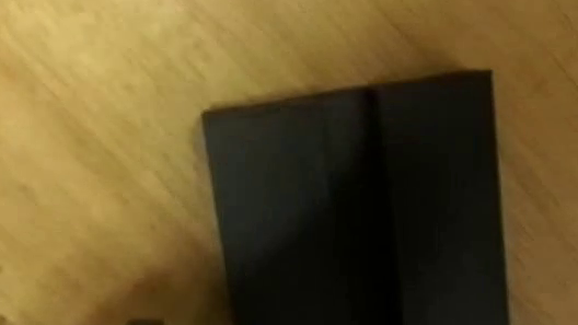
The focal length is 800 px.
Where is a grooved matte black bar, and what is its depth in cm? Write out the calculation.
Pixel: (356, 175)
Endpoints: (234, 315), (506, 295)
Size in the image = sqrt((506 - 234)^2 + (315 - 295)^2) = 273 px
Physical size ≈ 6.2 cm
Depth = focal length * physical size / size in the image = 800 * 6.2 / 273 = 18.2 cm
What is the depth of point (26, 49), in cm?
17.9
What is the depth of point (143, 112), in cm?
18.4
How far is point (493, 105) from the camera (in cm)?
17.5
